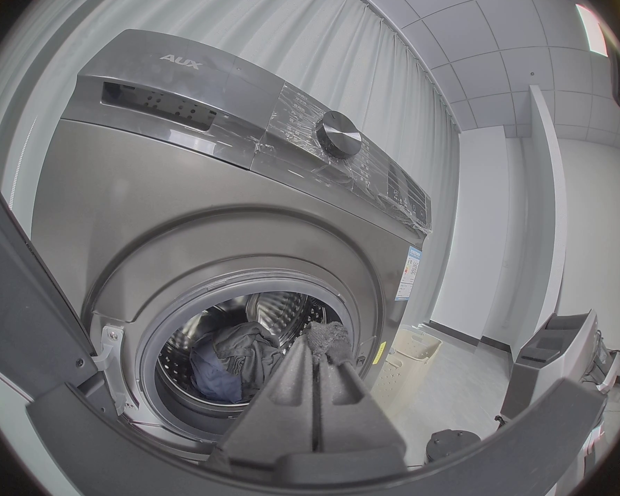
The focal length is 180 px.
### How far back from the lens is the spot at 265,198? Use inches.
About 6.6 inches

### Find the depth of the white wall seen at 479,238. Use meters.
About 1.715 meters

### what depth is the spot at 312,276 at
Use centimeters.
About 22.5 centimeters

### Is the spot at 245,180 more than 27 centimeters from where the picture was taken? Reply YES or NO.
NO

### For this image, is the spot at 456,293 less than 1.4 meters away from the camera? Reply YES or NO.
NO

